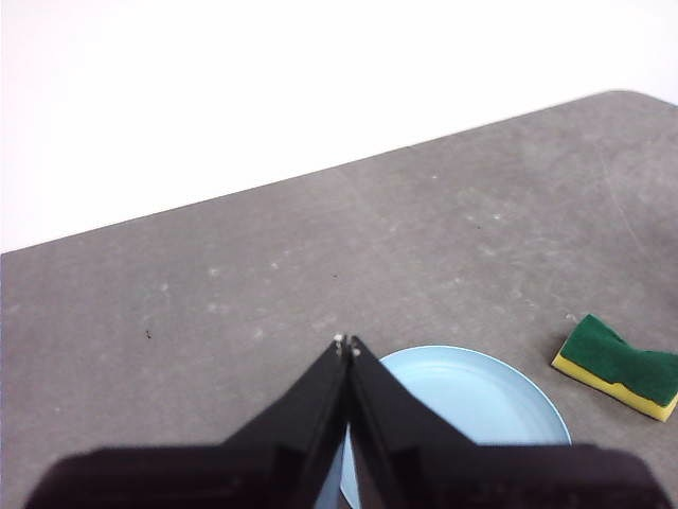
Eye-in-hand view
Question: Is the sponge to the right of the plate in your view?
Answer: Yes, it is.

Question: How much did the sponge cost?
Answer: I can't tell from the photo.

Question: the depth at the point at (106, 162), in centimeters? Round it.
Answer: 71

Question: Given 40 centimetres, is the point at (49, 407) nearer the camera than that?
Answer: no

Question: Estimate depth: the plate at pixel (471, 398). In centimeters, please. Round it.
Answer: 46

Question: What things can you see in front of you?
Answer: I can see a light blue plate and a green and yellow sponge on a grey-brown surface, along with my dark gripper fingers.

